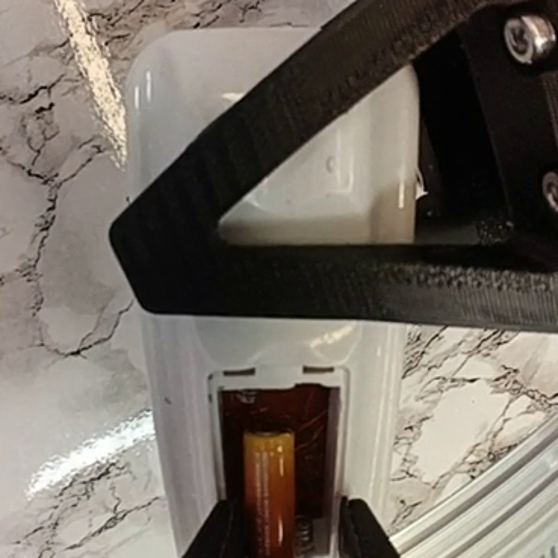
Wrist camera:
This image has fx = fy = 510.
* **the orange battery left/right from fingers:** 0.4 cm to the left
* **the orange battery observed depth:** 8.3 cm
